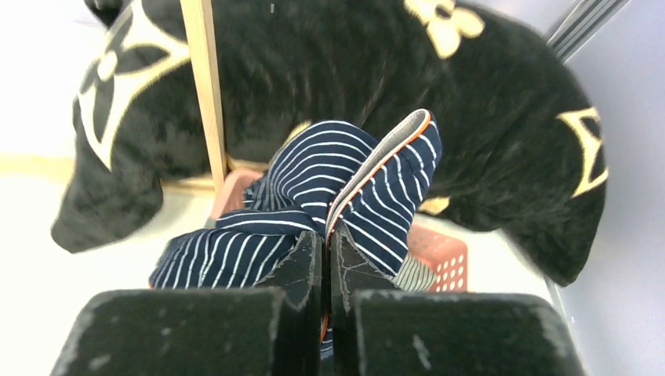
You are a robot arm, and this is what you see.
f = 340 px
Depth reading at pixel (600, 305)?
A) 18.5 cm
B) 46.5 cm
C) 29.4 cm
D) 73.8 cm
B)
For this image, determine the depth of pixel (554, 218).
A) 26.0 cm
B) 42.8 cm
B)
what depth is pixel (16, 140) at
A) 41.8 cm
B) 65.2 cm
A)
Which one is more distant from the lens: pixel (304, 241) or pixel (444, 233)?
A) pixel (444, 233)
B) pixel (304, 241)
A)
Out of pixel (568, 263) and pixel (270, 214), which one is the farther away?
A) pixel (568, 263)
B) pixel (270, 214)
A)
